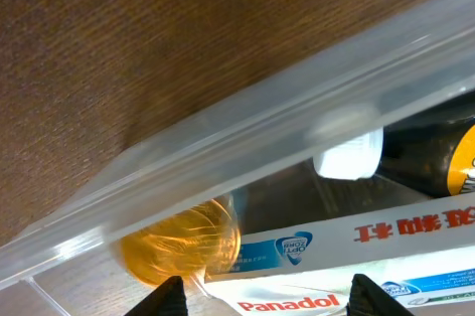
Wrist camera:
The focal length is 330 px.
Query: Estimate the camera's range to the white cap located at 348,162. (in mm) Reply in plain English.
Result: The distance from the camera to the white cap located at 348,162 is 126 mm.
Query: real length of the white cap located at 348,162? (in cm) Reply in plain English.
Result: Judging from the image, the white cap located at 348,162 is about 2.6 cm long.
